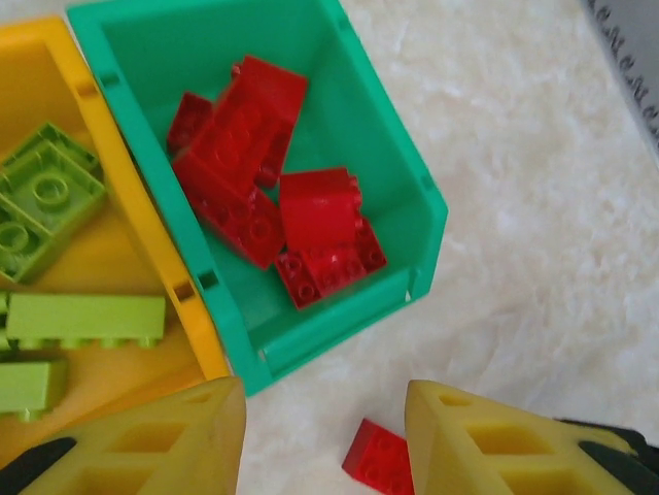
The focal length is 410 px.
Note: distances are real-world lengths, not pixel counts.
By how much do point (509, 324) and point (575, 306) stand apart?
65 millimetres

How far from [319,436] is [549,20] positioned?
39.7cm

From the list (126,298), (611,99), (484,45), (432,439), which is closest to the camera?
(432,439)

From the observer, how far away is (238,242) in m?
0.219

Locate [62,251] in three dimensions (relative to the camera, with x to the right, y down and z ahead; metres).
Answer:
(-0.134, 0.000, 0.207)

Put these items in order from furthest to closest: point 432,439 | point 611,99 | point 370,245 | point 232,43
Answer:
point 611,99 > point 370,245 > point 232,43 > point 432,439

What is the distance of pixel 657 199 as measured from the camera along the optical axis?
35.8 centimetres

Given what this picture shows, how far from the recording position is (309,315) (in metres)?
0.207

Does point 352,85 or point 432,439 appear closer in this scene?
point 432,439

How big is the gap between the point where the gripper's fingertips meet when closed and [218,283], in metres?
0.078

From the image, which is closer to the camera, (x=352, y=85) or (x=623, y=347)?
(x=352, y=85)

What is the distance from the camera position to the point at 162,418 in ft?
0.233

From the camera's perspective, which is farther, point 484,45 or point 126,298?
point 484,45

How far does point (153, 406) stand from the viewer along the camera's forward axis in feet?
0.244

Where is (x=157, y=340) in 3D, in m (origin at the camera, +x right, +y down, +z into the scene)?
(-0.080, 0.043, 0.195)

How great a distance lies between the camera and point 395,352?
0.260 metres

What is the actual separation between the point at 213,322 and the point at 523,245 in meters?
0.247

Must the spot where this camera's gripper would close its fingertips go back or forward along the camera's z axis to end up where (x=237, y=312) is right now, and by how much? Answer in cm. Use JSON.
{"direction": "forward", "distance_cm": 6.3}

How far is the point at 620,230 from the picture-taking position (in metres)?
0.338

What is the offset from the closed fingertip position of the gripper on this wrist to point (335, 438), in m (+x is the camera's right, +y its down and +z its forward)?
(0.007, 0.077, 0.145)

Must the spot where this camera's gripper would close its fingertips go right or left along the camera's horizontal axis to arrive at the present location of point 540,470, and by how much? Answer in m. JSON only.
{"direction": "right", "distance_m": 0.031}

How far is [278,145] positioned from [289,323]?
102 mm

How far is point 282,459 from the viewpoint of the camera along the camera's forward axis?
8.97 inches

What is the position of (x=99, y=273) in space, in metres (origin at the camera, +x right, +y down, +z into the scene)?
(-0.119, 0.012, 0.214)

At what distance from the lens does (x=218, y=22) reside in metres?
0.193

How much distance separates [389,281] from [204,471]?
165mm

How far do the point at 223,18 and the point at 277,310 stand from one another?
0.505ft
